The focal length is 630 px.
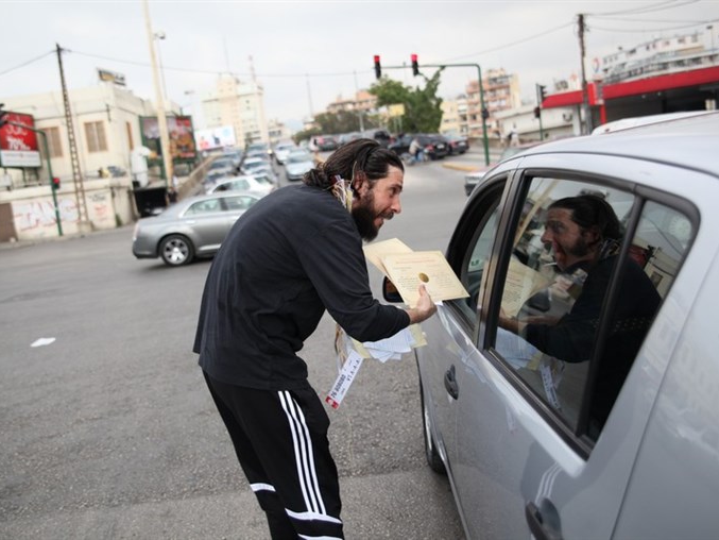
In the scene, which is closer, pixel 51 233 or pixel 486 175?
pixel 486 175

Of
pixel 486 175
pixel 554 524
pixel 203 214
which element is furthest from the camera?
pixel 203 214

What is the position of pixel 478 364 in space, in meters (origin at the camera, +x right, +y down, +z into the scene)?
(0.40, 0.32, 2.16)

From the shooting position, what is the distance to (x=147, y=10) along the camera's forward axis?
3705 cm

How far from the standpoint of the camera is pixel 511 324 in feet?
7.18

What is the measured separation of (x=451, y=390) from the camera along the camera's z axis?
2412mm

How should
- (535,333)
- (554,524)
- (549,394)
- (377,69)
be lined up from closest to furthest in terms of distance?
1. (554,524)
2. (549,394)
3. (535,333)
4. (377,69)

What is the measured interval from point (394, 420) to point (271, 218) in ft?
8.44

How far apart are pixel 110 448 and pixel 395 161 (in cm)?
322

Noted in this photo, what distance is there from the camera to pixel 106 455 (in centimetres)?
424

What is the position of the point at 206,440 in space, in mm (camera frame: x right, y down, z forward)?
(-1042, 1161, 4308)

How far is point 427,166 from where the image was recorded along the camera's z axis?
36.8 metres

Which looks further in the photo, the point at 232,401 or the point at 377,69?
the point at 377,69

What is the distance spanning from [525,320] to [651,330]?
99cm

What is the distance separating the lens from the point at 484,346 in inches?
86.0

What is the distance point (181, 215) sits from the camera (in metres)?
13.5

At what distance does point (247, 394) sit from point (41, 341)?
6604 millimetres

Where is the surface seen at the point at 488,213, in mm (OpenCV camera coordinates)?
(569, -252, 2824)

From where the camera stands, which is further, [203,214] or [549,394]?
[203,214]

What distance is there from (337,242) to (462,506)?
3.77 ft

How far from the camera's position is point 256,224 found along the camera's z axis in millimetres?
2135

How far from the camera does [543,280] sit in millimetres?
2233

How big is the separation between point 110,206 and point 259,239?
107ft
